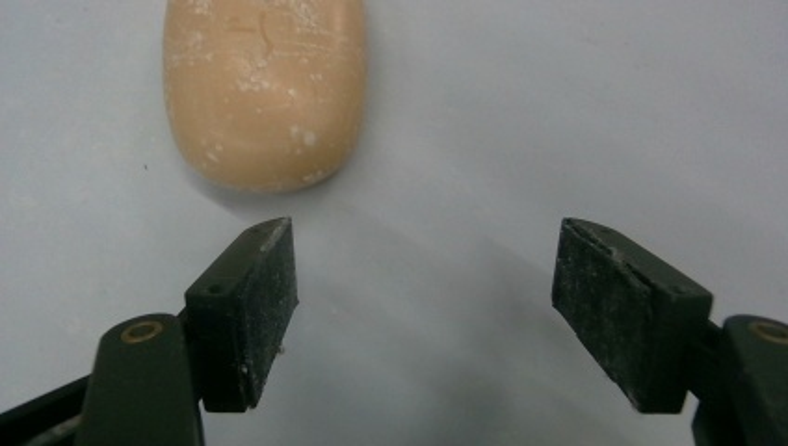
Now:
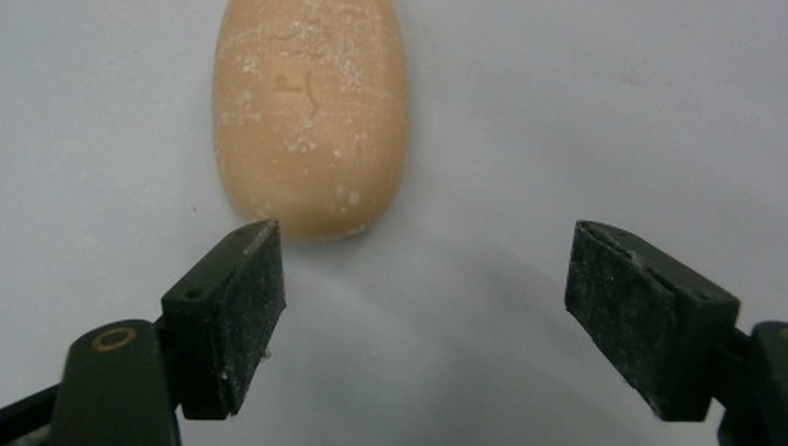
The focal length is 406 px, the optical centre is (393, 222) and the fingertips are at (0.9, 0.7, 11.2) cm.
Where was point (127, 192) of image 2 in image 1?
[72, 149]
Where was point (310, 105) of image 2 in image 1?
[264, 45]
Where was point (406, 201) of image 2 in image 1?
[367, 155]
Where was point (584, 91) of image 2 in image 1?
[543, 49]
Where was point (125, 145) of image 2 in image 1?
[72, 102]
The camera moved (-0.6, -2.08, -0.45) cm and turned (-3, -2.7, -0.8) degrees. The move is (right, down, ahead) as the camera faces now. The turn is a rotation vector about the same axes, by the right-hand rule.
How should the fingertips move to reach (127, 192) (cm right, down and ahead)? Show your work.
In image 1: (72, 149)
Lens distortion: small
Without the rotation = (72, 149) rotated by (3, 2.7, 0.8) degrees = (100, 126)
Disparity in y = 126 - 192 = -66 px
Pixels from centre = 126 - 222 = -96 px
Depth = (focal length * move down - pixels from centre * move ahead) / disparity = (406 * (-2.08) - (-96) * (-0.45)) / (-66) = (-844.48 - 43.2) / (-66) = -887.68 / (-66) = 13.4 cm
Right of the camera = (x - centre x) * depth / focal length = (127 - 393) * 13.4 / 406 = -8.8 cm
Down from the camera = (y - centre y) * depth / focal length = (192 - 222) * 13.4 / 406 = -1.0 cm
Offset = (right, down, depth) - fingertips = (-8.8, -1.0, 13.4) - (0.9, 0.7, 11.2) = (-9.7, -1.7, 2.2) cm
Between the fingers? no
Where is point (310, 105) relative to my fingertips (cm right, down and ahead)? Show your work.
In image 1: (264, 45)
Lens distortion: small
Without the rotation = (264, 45) rotated by (3, 2.7, 0.8) degrees = (285, 20)
Disparity in y = 20 - 105 = -85 px
Pixels from centre = 20 - 222 = -202 px
Depth = (focal length * move down - pixels from centre * move ahead) / disparity = (406 * (-2.08) - (-202) * (-0.45)) / (-85) = (-844.48 - 90.9) / (-85) = -935.38 / (-85) = 11.0 cm
Right of the camera = (x - centre x) * depth / focal length = (310 - 393) * 11.0 / 406 = -2.2 cm
Down from the camera = (y - centre y) * depth / focal length = (105 - 222) * 11.0 / 406 = -3.2 cm
Offset = (right, down, depth) - fingertips = (-2.2, -3.2, 11.0) - (0.9, 0.7, 11.2) = (-3.1, -3.9, -0.2) cm
Between the fingers? no
